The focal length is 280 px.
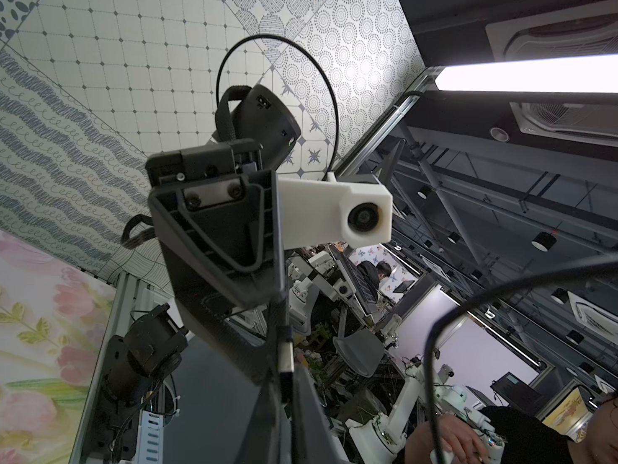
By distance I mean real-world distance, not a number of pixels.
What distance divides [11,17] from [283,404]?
72.8cm

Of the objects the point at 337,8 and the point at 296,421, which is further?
the point at 337,8

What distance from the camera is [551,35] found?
5.127 ft

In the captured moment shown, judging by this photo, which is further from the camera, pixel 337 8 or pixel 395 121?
pixel 395 121

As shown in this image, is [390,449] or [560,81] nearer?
[560,81]

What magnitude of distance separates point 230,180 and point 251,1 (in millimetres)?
605

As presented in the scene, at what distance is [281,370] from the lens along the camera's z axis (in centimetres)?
9.1

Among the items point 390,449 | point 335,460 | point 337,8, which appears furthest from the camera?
point 390,449

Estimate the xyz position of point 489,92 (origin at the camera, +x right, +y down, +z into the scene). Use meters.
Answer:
(0.375, -0.274, 0.614)

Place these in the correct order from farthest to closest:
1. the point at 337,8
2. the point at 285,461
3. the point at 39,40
the point at 337,8 → the point at 39,40 → the point at 285,461

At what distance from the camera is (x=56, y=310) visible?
0.461 m

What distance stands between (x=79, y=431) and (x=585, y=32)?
2.240 meters

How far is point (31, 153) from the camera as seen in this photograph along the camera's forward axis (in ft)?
1.690

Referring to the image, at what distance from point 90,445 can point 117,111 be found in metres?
0.544

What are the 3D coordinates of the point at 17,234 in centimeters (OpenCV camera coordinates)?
(-63.2, 0.6, 55.9)

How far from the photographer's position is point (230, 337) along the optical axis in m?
0.123

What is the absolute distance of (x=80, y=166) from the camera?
0.558m

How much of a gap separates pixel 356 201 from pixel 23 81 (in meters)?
0.675

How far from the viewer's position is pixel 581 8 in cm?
139.2

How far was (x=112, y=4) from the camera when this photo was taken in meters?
0.476

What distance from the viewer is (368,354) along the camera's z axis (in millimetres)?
2499

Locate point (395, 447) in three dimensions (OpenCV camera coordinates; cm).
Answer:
(25.9, 61.2, 90.7)

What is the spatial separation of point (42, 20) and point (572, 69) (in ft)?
2.974
